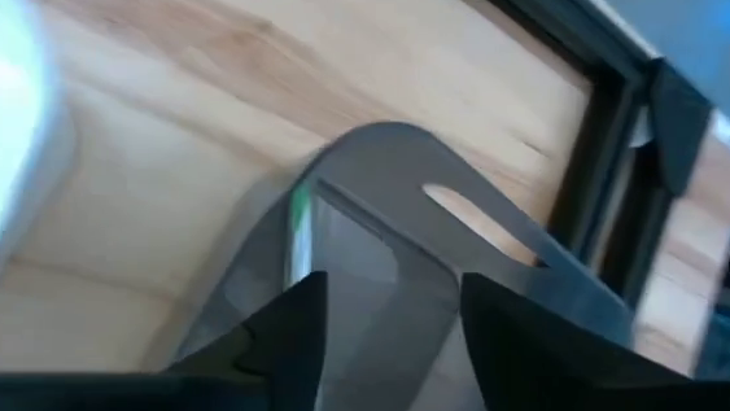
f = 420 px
<question>Along the viewing direction, how far away is the spot at pixel (235,144)?
a: 108 mm b: 163 mm</question>
<answer>b</answer>
<question>what's the gap in depth from the spot at pixel (453,3) to the spot at pixel (639,144)
a: 41 mm b: 90 mm c: 194 mm d: 19 mm</question>
<answer>a</answer>
<question>which one closer to camera, the spot at pixel (252,355) or the spot at pixel (536,180)?
a: the spot at pixel (252,355) b: the spot at pixel (536,180)</question>
<answer>a</answer>
<question>Tell me how far into the scene the spot at pixel (629,377) sits, measured from the camera.
a: 57 mm b: 36 mm</question>
<answer>a</answer>
<question>What depth would a depth sensor at the camera report for the spot at pixel (584,176)?
a: 170 mm b: 239 mm c: 337 mm</question>
<answer>b</answer>
